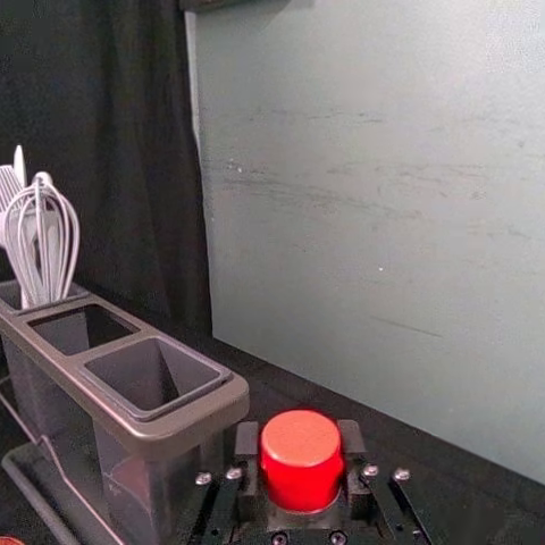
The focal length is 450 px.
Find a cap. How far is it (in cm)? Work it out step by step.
Pixel: (302, 462)
Edges: (302, 410), (302, 511)
Span in the image = 511 − 410 = 101 px
Physical span ≈ 3.0 cm
Depth = focal length × physical span / span in the image = 450 × 3.0 / 101 = 13.4 cm
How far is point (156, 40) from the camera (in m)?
0.854
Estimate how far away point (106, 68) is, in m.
0.835
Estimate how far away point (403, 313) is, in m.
0.741
